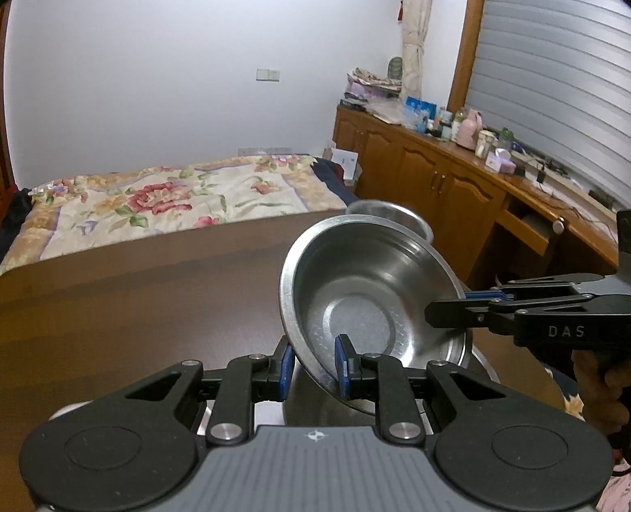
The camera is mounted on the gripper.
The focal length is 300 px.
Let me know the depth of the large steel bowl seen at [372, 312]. 21.2 cm
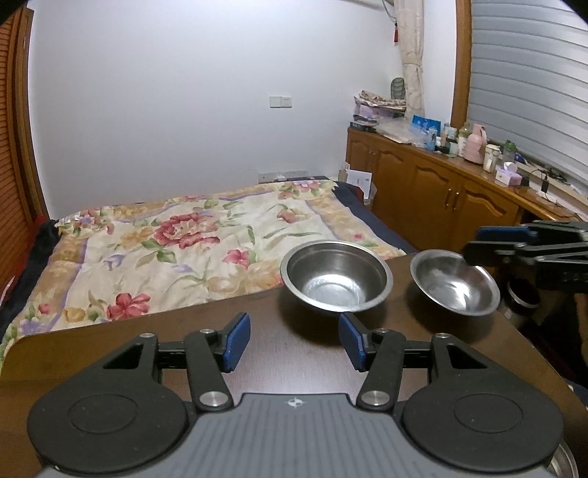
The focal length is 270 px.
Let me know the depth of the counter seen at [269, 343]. 27.4 cm
